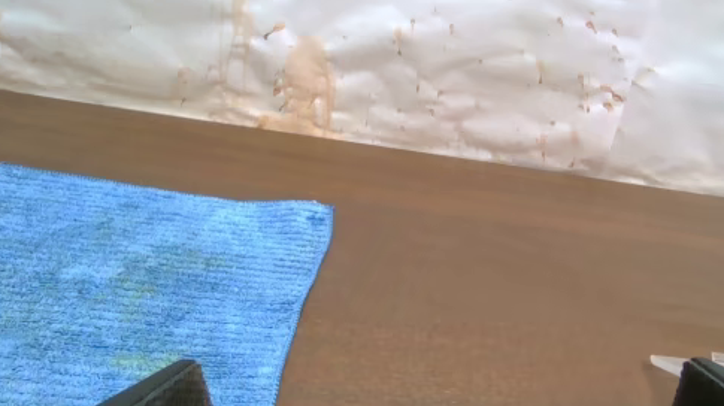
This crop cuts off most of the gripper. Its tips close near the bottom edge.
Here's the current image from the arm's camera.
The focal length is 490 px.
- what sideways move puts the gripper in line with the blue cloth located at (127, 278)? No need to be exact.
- 226 mm to the left
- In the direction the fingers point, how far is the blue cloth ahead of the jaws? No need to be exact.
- 196 mm
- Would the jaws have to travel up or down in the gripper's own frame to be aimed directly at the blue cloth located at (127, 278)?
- down
